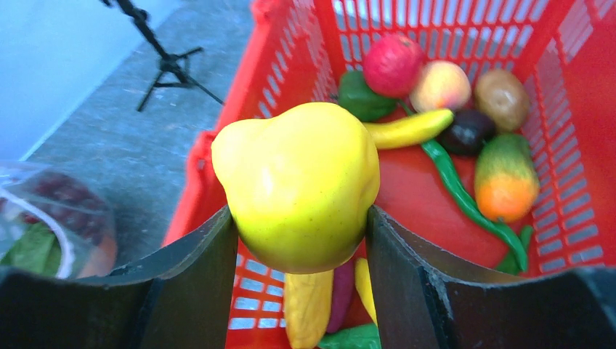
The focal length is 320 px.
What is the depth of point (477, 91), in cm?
41.0
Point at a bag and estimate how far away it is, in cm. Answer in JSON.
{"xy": [73, 247], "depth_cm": 27.2}
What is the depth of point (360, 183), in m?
0.120
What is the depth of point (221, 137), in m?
0.154
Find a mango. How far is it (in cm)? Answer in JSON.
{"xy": [296, 159], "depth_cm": 11.2}
